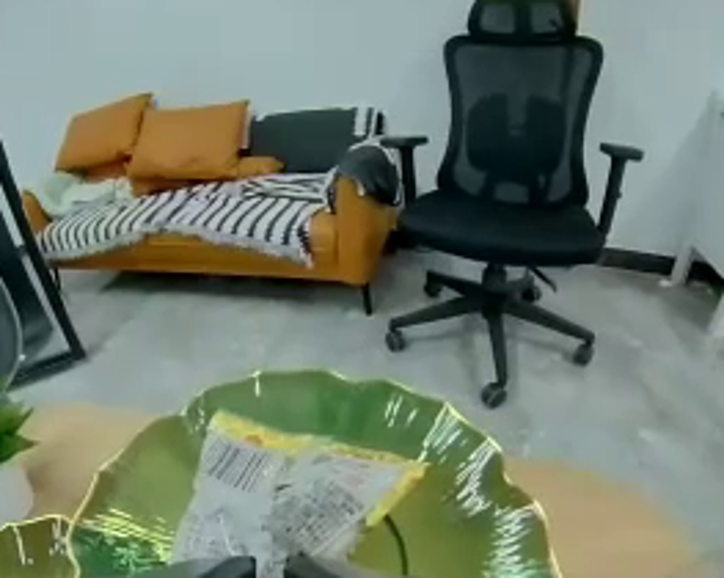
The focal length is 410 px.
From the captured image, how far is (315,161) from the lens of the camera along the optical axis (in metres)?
1.816

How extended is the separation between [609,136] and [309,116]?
48.59 inches

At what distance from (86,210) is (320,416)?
207.0cm

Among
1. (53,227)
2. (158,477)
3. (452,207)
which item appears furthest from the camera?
(53,227)

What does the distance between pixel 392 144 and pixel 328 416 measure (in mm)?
1079

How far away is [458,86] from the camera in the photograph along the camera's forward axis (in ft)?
4.749

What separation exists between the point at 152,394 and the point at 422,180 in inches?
56.51

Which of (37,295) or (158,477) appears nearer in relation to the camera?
(158,477)

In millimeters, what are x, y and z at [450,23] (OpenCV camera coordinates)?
(374, -1041, 1581)

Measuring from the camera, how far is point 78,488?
0.394 meters

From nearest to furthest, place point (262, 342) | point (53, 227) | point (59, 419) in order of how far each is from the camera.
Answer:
point (59, 419) < point (262, 342) < point (53, 227)

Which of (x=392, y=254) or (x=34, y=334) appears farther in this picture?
(x=392, y=254)

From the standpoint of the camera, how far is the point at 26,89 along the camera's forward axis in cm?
188.6

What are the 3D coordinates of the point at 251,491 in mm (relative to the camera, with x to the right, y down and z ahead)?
(-32, 61, 114)

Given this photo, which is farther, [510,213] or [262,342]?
[262,342]

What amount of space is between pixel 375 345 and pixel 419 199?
19.15 inches

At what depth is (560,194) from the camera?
1.387 meters

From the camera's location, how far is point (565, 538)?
36.8cm

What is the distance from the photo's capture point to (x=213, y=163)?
5.731 ft

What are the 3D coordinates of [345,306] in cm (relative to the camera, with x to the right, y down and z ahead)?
(-6.1, 6.7, 161.0)

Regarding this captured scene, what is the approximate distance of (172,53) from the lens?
177.4 centimetres

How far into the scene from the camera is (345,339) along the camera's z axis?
1439 millimetres

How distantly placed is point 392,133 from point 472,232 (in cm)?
95.5
